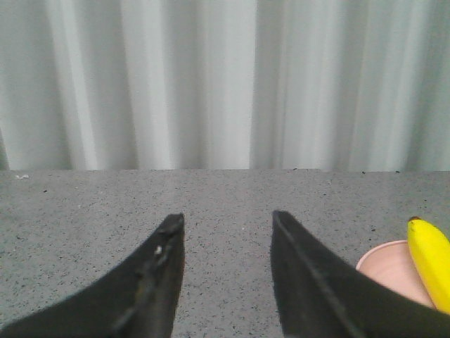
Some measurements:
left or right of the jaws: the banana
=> Right.
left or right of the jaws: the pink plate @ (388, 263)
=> Right.
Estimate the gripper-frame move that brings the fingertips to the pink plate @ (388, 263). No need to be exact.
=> Right: 19 centimeters / down: 18 centimeters / forward: 23 centimeters.
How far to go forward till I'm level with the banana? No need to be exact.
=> 20 centimeters.
